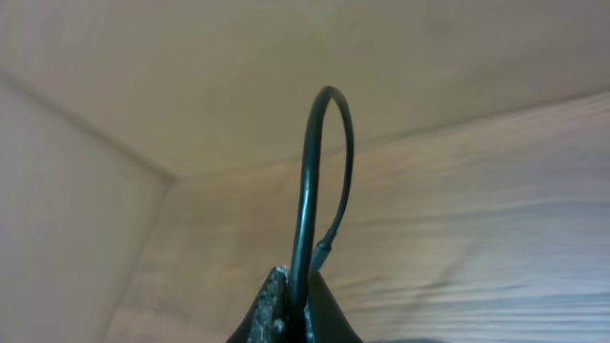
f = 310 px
How far is the spot at (584,218) from where the picture was taken? Use cm. A rough figure will do. Number only. -> 35
What is the Euclidean distance between the spot at (371,248) and the spot at (14,230)? Use cm. A rough figure will do. Number only. -> 79
Estimate depth: the spot at (360,328). Use cm. A rough figure will do. Number only. -> 44
Which of these two is further from the camera: the spot at (394,175), the spot at (14,230)? -> spot at (14,230)
Estimate depth: the spot at (371,248). Use cm. A rough figure will do. Number only. -> 49
